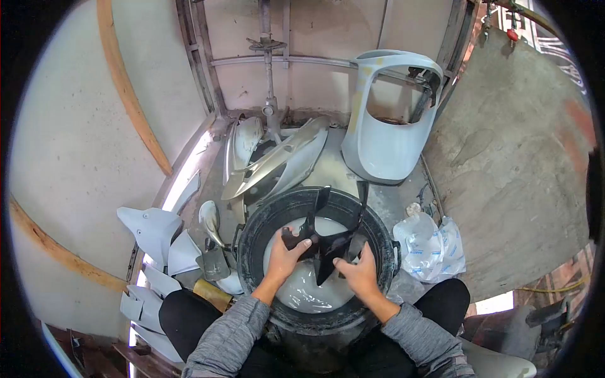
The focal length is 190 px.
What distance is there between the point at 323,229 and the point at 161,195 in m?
0.78

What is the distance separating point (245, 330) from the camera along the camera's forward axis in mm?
274

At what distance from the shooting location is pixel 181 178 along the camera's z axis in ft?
3.01

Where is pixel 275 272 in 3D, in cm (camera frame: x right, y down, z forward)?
(-6.3, 16.0, 37.5)

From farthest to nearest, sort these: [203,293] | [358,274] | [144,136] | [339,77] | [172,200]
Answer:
[339,77], [172,200], [144,136], [203,293], [358,274]

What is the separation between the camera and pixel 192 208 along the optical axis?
0.82 m

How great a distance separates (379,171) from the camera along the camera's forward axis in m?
0.83

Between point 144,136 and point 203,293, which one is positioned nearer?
point 203,293

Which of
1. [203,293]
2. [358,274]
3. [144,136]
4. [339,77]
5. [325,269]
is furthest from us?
[339,77]

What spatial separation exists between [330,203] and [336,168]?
338 mm

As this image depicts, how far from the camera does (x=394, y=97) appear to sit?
0.95 m

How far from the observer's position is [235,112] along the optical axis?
45.02 inches

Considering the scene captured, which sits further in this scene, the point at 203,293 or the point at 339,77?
the point at 339,77

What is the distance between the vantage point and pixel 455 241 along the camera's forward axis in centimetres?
56.1

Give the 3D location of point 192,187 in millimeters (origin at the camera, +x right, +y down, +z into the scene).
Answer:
(-592, -41, 885)

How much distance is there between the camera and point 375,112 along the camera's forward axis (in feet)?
3.50

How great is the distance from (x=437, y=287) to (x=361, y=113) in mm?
677

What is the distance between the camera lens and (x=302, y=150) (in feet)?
2.71

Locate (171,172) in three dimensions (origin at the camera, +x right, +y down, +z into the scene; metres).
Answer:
(-0.678, -0.114, 0.804)

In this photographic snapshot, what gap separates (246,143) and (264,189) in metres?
0.23

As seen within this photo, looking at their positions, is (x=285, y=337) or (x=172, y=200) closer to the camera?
(x=285, y=337)

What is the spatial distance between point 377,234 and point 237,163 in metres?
0.61

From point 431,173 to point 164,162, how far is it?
1.44 m
